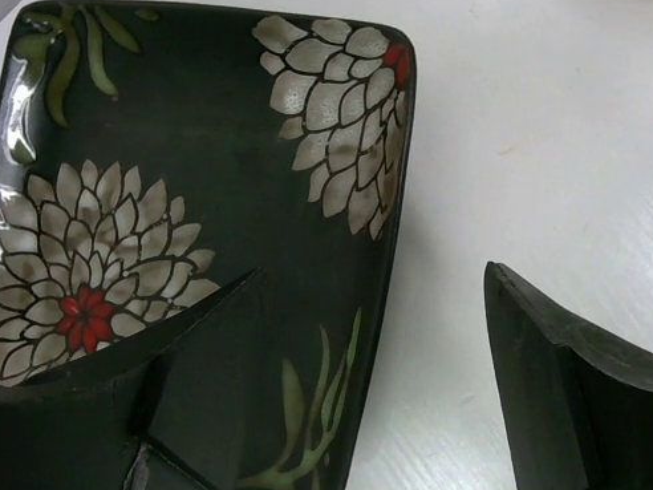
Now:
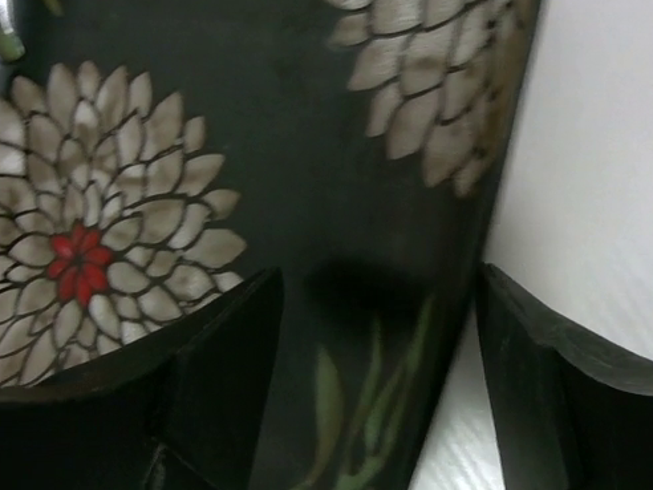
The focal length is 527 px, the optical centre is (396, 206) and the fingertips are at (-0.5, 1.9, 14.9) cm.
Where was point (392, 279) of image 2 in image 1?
[329, 302]
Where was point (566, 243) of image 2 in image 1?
[442, 264]
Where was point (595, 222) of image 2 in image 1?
[462, 248]
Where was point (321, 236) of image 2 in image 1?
[277, 276]
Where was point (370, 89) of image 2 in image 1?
[308, 169]
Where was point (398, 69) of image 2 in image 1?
[326, 154]
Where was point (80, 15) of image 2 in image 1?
[81, 126]
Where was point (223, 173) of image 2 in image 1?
[201, 237]
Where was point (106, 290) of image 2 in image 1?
[109, 337]
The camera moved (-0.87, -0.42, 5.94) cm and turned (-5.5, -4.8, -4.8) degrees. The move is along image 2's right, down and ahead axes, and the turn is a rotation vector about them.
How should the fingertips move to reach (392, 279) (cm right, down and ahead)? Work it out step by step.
Same point in image 1: (329, 302)
Lens distortion: small
Without the rotation = (329, 302) rotated by (5.5, 4.8, 4.8) degrees = (368, 246)
Disparity in y = 246 − 279 = -33 px
Pixels from centre = 246 − 206 = 40 px
Depth = (focal length × move down − pixels from centre × move ahead) ÷ disparity = (527 × (-0.42) − 40 × 5.94) ÷ (-33) = (-221.34 − 237.6) ÷ (-33) = -458.94 ÷ (-33) = 13.9 cm
Right of the camera = (x − centre x) × depth ÷ focal length = (392 − 396) × 13.9 ÷ 527 = -0.1 cm
Down from the camera = (y − centre y) × depth ÷ focal length = (279 − 206) × 13.9 ÷ 527 = 1.9 cm
Offset = (right, down, depth) − fingertips = (-0.1, 1.9, 13.9) − (-0.5, 1.9, 14.9) = (0.4, 0.0, -1.0) cm
If I closed now, would that point be between the fingertips? yes
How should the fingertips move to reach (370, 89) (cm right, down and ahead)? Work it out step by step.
Same point in image 1: (308, 169)
Lens distortion: small
Without the rotation = (308, 169) rotated by (5.5, 4.8, 4.8) degrees = (358, 113)
Disparity in y = 113 − 89 = 24 px
Pixels from centre = 113 − 206 = -93 px
Depth = (focal length × move down − pixels from centre × move ahead) ÷ disparity = (527 × (-0.42) − (-93) × 5.94) ÷ 24 = (-221.34 − (-552.42)) ÷ 24 = 331.08 ÷ 24 = 13.8 cm
Right of the camera = (x − centre x) × depth ÷ focal length = (370 − 396) × 13.8 ÷ 527 = -0.7 cm
Down from the camera = (y − centre y) × depth ÷ focal length = (89 − 206) × 13.8 ÷ 527 = -3.1 cm
Offset = (right, down, depth) − fingertips = (-0.7, -3.1, 13.8) − (-0.5, 1.9, 14.9) = (-0.2, -5.0, -1.1) cm
If I closed now, would that point be between the fingertips? no
